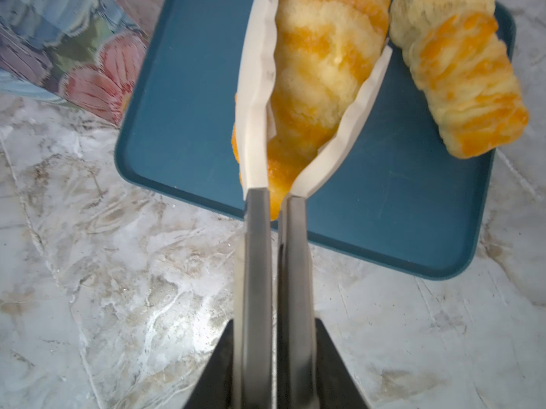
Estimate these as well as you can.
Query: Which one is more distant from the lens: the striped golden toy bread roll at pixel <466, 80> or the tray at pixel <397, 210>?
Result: the tray
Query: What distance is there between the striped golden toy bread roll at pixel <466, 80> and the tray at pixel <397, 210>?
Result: approximately 11.6 centimeters
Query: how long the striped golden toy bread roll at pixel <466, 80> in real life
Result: approximately 10.4 centimeters
